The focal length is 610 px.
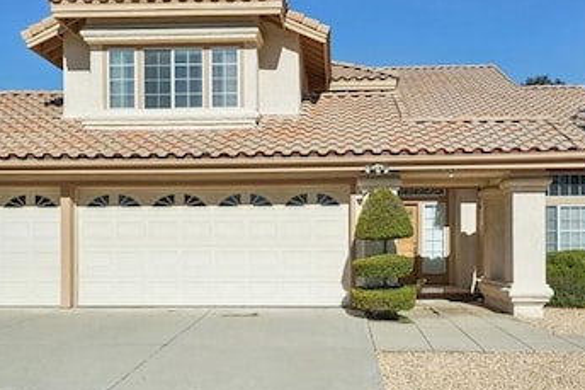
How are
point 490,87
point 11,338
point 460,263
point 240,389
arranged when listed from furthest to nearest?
1. point 490,87
2. point 460,263
3. point 11,338
4. point 240,389

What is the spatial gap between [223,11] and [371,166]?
15.0ft

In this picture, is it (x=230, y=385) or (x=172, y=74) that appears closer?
(x=230, y=385)

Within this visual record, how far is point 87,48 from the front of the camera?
13.4 m

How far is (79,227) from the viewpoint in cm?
1203

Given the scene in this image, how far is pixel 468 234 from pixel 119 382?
1079 cm

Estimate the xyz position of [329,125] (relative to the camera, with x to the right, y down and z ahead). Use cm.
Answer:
(78, -146, 1282)

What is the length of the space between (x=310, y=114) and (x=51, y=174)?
218 inches

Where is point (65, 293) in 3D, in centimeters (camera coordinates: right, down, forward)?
(-439, 192, 1183)

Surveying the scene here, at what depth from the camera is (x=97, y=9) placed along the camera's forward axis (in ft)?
41.7

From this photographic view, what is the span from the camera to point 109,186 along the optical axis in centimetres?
1209

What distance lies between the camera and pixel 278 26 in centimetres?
1332

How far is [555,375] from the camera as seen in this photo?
679 centimetres

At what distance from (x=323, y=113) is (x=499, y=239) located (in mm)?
4748

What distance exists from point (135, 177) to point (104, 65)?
2891mm

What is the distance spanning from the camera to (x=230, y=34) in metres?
12.7

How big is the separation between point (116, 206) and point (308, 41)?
5524 millimetres

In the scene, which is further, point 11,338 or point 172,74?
point 172,74

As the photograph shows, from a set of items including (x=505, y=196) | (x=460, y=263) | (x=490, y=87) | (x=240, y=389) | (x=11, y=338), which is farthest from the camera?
(x=490, y=87)

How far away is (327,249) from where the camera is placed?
38.5 ft

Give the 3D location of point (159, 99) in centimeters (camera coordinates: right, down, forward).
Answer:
(-282, -201, 1306)

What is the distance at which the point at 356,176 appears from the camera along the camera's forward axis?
37.9 feet

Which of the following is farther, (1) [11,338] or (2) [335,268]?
(2) [335,268]
